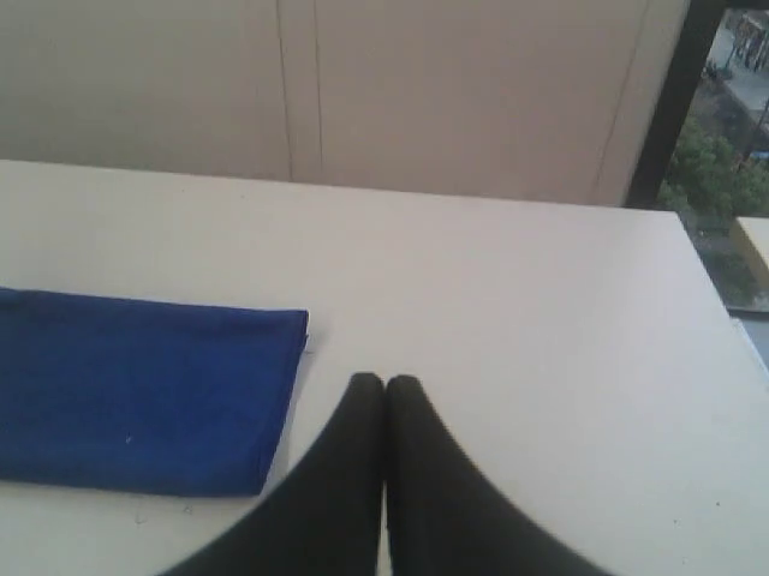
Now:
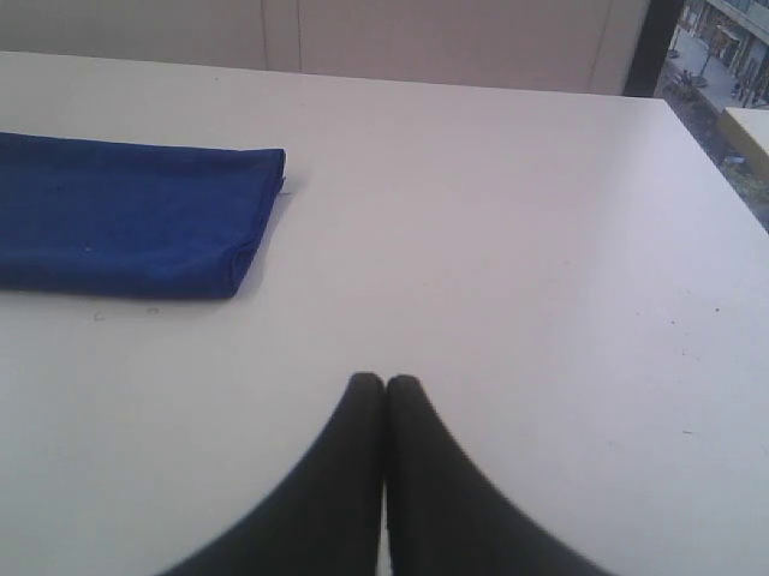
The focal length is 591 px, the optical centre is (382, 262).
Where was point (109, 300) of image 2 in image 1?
[149, 497]
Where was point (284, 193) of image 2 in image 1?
[307, 352]
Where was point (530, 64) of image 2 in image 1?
[542, 145]
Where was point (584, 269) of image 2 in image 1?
[592, 445]
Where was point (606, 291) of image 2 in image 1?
[613, 474]
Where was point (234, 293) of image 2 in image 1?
[262, 487]
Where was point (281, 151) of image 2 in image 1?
[305, 313]
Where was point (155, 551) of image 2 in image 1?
out of view
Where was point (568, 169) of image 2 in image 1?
[578, 311]
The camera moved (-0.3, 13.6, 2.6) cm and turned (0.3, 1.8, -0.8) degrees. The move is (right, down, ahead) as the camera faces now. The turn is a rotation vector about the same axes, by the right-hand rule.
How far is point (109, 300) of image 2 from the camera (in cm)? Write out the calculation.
Match in image 1: (149, 497)
Lens distortion: small
Corrected for the turn = (149, 497) rotated by (-0.3, -1.8, 0.8) degrees = (123, 500)
Disparity in y = 500 - 300 = 200 px
Pixels from centre = 500 - 262 = 238 px
Depth = (focal length · move down - pixels from centre · move ahead) / disparity = (591 · 13.6 - 238 · 2.6) / 200 = (8037.6 - 618.8) / 200 = 7418.8 / 200 = 37.1 cm
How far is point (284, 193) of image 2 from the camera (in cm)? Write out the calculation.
Match in image 1: (307, 352)
Lens distortion: small
Corrected for the turn = (307, 352) rotated by (-0.3, -1.8, 0.8) degrees = (287, 354)
Disparity in y = 354 - 193 = 161 px
Pixels from centre = 354 - 262 = 92 px
Depth = (focal length · move down - pixels from centre · move ahead) / disparity = (591 · 13.6 - 92 · 2.6) / 161 = (8037.6 - 239.2) / 161 = 7798.4 / 161 = 48.4 cm
